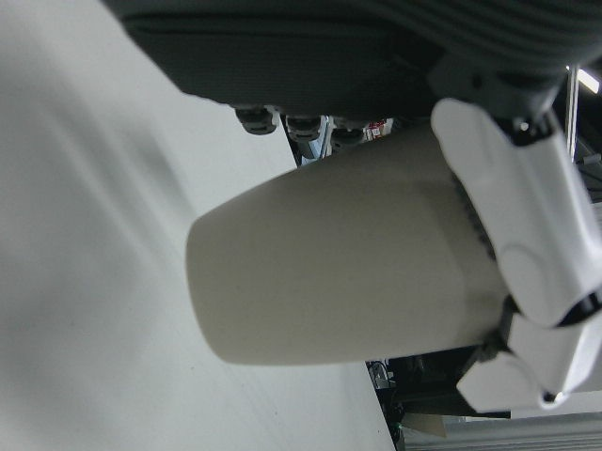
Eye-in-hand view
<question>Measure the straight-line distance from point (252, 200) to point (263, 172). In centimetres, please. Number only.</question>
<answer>37.7</answer>
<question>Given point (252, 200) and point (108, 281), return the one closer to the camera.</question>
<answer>point (252, 200)</answer>
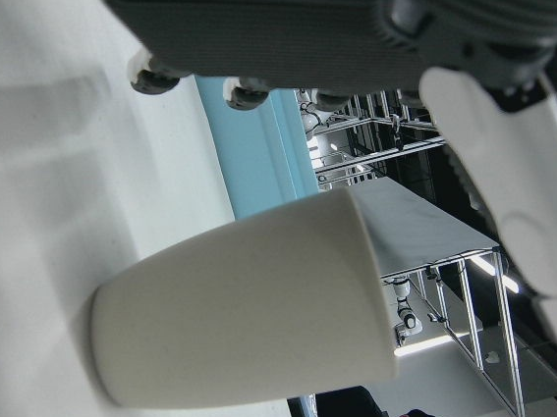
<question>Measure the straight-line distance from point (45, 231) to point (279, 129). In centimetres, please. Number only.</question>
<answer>47.0</answer>
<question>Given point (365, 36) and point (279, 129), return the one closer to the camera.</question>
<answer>point (365, 36)</answer>
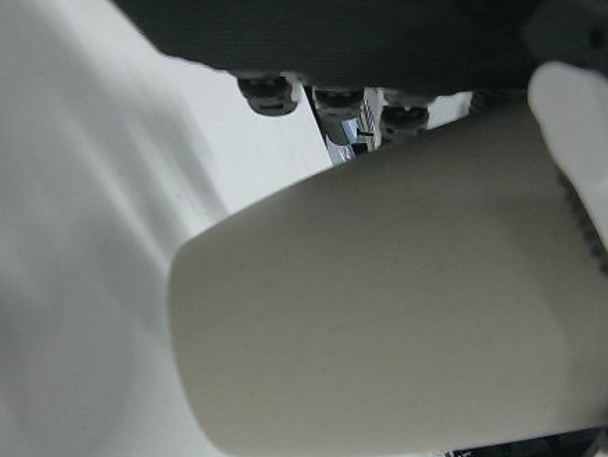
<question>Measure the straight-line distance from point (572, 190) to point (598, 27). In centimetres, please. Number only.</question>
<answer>3.5</answer>
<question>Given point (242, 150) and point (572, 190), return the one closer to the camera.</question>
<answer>point (572, 190)</answer>
